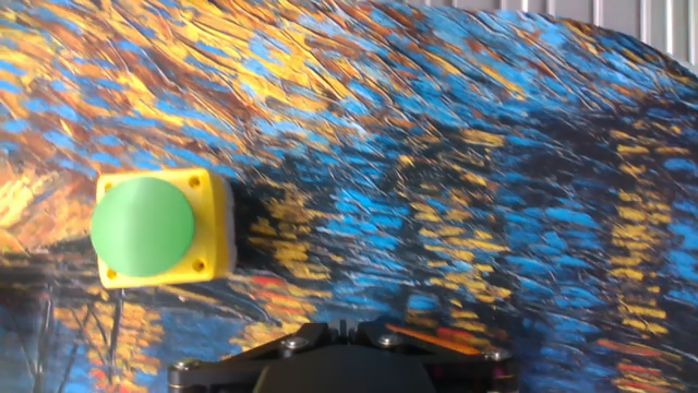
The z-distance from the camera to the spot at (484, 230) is 381 mm.
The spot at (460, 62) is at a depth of 395 mm.
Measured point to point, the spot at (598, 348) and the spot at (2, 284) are 449 mm apart.
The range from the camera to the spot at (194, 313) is 369 mm.
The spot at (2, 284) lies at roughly 368 mm from the camera.
